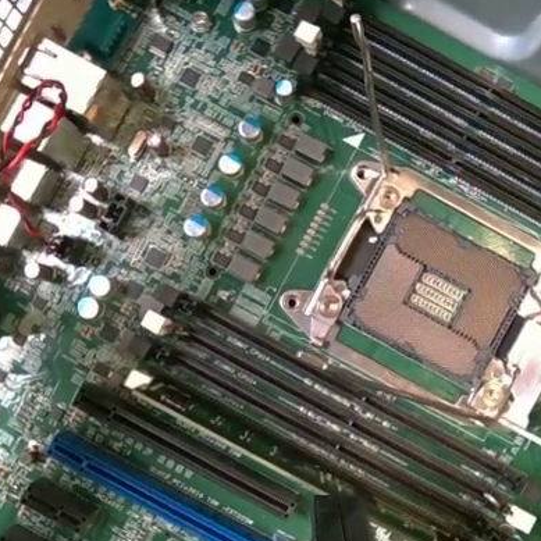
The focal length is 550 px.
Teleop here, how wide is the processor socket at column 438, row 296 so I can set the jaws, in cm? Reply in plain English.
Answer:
Approximately 5.8 centimeters.
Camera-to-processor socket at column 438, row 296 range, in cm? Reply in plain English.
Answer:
20.9 centimeters from the camera.
